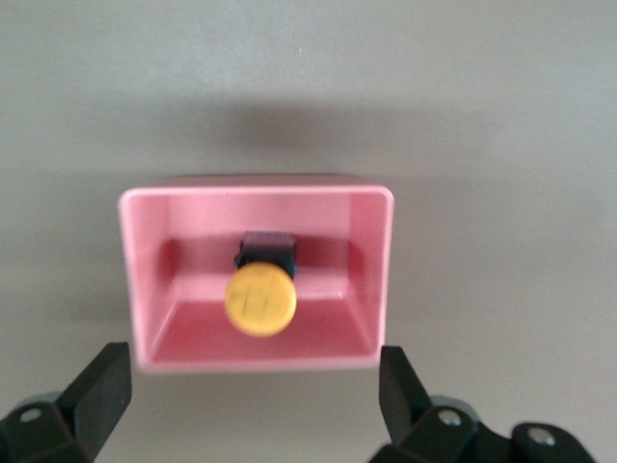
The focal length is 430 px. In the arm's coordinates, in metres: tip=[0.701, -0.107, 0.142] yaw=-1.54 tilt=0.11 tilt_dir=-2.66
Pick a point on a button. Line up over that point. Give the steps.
Button: pixel (259, 301)
Spot straight below the gripper: (259, 290)
Gap right in the picture ≈ 0.000 m
Gap up in the picture ≈ -0.007 m
Picture right, in the arm's axes = (cos(yaw), sin(yaw)) = (cos(-1.54), sin(-1.54)) = (0.031, -1.000)
Picture up, in the arm's axes = (-sin(yaw), cos(yaw)) = (1.000, 0.031)
Move = gap right × picture right + gap up × picture up = 0.000 × (0.031, -1.000) + (-0.007) × (1.000, 0.031) = (-0.007, 0.000) m
New position = tip + move = (0.701, -0.107) + (-0.007, 0.000) = (0.694, -0.107) m
Distance to move = √((-0.007)² + 0.000²) = 0.007 m
Lined up before the move (within 0.02 m)? 0.007 < 0.02, so yes
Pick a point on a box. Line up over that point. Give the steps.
Box: pixel (143, 266)
Spot straight below the gripper: (259, 290)
Gap right in the picture ≈ -0.066 m
Gap up in the picture ≈ 0.006 m
Picture right, in the arm's axes = (cos(yaw), sin(yaw)) = (cos(-1.54), sin(-1.54)) = (0.031, -1.000)
Picture up, in the arm's axes = (-sin(yaw), cos(yaw)) = (1.000, 0.031)
Move = gap right × picture right + gap up × picture up = -0.066 × (0.031, -1.000) + 0.006 × (1.000, 0.031) = (0.004, 0.066) m
New position = tip + move = (0.701, -0.107) + (0.004, 0.066) = (0.705, -0.041) m
Distance to move = √(0.004² + 0.066²) = 0.066 m
Lined up before the move (within 0.02 m)? 0.066 ≥ 0.02, so no
